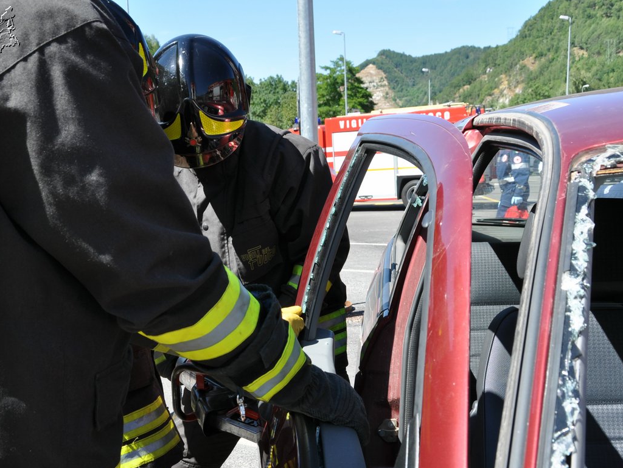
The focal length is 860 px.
is the firefighter's black helmet seen at (201, 99) thinner than 0.5 metres across
[1] No
[2] Yes
Answer:
2
Find which of the black glove seen at (334, 403) and the firefighter's black helmet seen at (201, 99) lies farther from the camera.
[1] the black glove
[2] the firefighter's black helmet
Answer:
2
If I drew a straight line from the black glove seen at (334, 403) to the firefighter's black helmet seen at (201, 99), how long would it be?
[1] 1.8 metres
[2] 1.0 metres
Answer:
2
